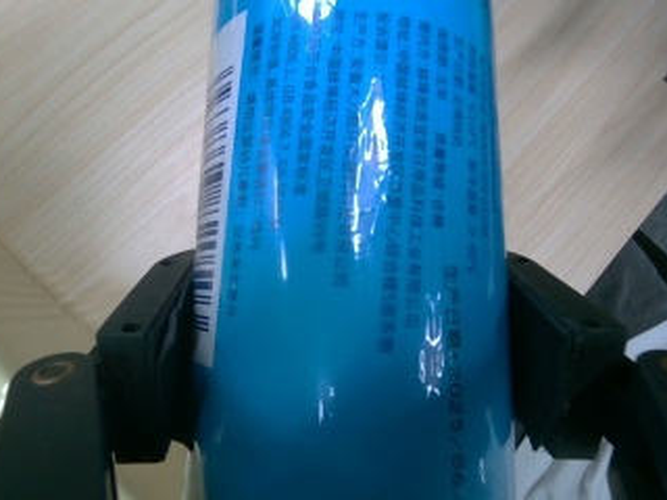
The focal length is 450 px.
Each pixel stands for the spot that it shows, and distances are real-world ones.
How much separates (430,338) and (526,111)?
340 millimetres

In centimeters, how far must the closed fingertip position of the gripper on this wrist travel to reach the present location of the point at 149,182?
22.0

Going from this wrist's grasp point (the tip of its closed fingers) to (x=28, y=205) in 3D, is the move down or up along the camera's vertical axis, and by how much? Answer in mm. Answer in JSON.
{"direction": "up", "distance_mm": 35}

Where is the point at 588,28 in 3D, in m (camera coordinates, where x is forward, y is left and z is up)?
(0.373, -0.201, 0.176)

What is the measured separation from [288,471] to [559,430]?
0.040 meters

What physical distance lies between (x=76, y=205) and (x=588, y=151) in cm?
37.5

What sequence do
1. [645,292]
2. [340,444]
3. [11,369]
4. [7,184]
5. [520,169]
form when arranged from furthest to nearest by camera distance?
[645,292], [520,169], [7,184], [11,369], [340,444]

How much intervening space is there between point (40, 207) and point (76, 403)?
0.267 m

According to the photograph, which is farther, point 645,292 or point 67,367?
point 645,292

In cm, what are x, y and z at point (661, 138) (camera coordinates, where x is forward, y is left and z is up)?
(37.9, -25.9, 8.9)

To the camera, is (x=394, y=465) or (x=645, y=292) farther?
(x=645, y=292)

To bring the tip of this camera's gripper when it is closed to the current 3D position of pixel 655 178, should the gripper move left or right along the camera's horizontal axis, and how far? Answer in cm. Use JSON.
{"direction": "right", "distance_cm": 25.1}

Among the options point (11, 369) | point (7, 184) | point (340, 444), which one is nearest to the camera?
point (340, 444)

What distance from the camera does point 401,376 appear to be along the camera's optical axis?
0.062 meters

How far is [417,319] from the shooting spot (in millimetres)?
64

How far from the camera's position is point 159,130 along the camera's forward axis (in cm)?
29.3

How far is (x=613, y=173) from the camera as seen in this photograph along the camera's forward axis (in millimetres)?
366

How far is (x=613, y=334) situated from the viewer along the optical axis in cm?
6.1

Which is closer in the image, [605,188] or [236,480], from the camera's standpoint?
[236,480]

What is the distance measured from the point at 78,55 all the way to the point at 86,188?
91 millimetres

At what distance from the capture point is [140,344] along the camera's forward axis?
2.56 inches

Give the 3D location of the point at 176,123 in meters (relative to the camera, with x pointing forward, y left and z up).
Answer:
(0.296, 0.106, 0.085)

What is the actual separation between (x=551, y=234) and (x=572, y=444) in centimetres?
31.1

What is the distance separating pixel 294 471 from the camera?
65 mm

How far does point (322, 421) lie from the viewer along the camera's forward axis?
0.063 meters

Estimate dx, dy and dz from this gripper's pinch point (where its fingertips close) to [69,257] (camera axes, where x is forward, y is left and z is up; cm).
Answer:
(16.0, 16.9, 0.2)

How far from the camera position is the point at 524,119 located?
354 mm
